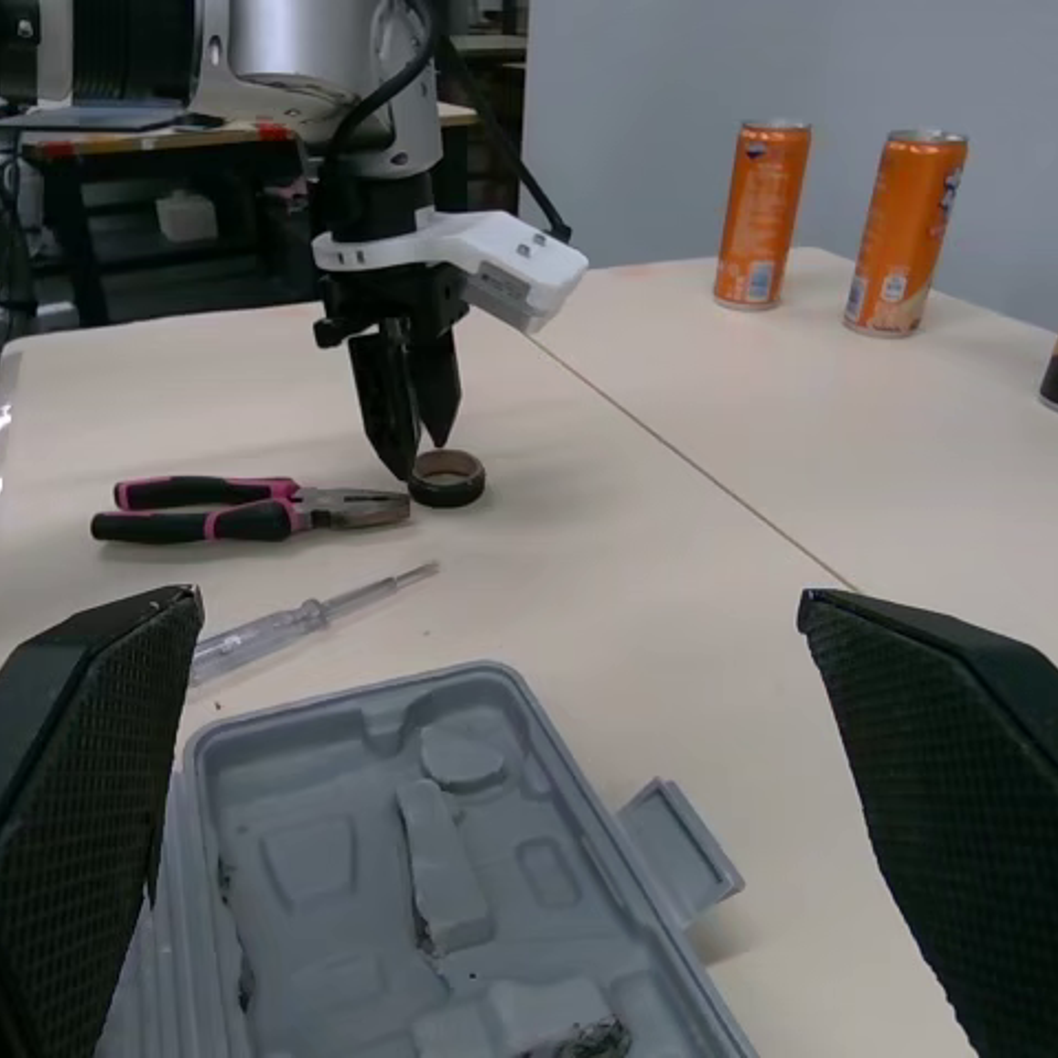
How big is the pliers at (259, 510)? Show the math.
True size ≈ 15.2 cm
Edge pixels: (117, 510), (408, 510)
Apparent size = 408 − 117 = 291 px
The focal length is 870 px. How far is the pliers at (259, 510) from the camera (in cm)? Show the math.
Distance from the camera = focal length × true size / apparent size = 870 × 15.2 / 291 = 45.4 cm
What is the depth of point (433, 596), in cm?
38.3
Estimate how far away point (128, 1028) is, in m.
0.209
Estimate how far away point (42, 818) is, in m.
0.062
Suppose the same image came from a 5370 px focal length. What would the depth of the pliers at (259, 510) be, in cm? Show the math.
Distance from the camera = focal length × true size / apparent size = 5370 × 15.2 / 291 = 280.5 cm
